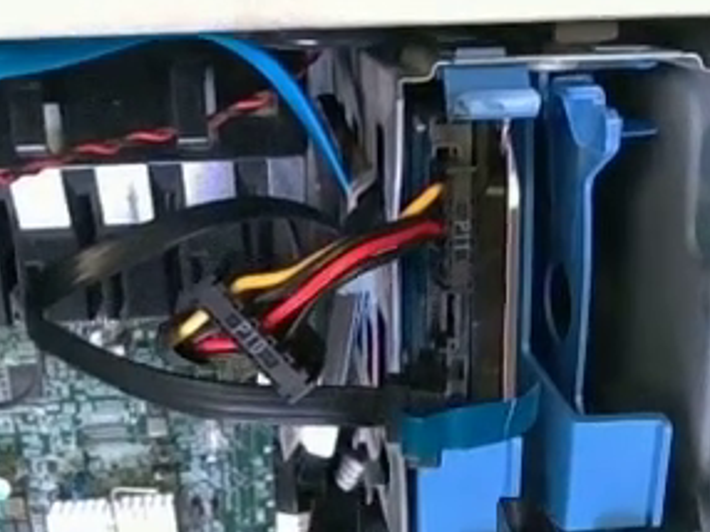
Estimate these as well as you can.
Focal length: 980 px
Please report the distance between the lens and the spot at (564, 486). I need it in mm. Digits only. 209
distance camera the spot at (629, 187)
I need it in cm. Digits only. 24.5
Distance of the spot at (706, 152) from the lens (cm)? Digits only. 21.4
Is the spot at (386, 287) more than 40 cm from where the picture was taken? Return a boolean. false
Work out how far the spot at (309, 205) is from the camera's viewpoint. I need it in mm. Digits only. 226
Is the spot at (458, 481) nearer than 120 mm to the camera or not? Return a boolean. false
